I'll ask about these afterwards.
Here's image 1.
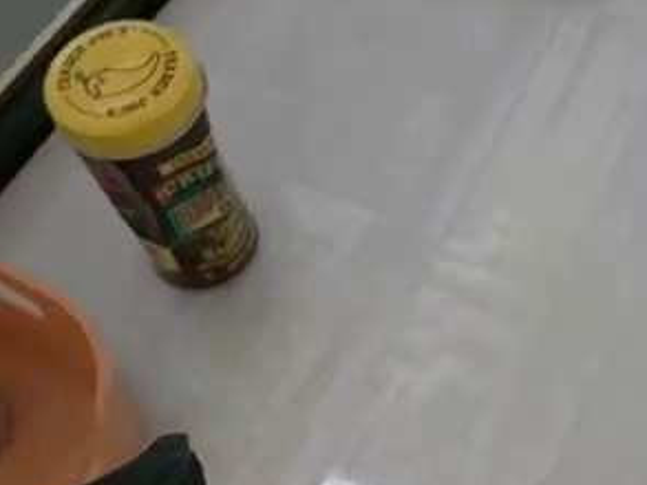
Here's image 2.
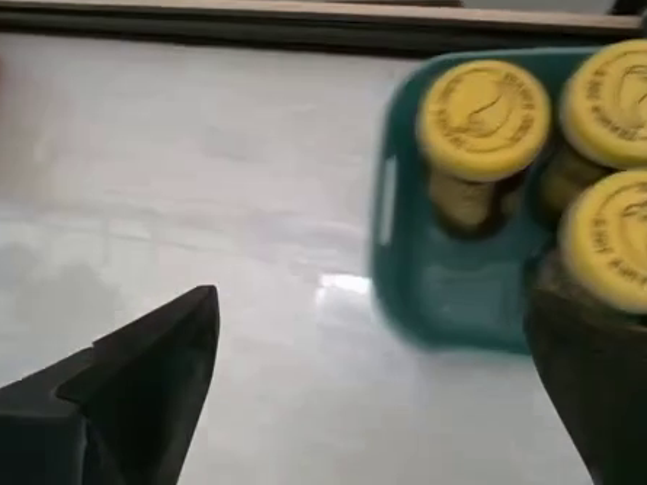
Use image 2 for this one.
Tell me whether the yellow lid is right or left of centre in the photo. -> right
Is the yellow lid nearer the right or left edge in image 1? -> left
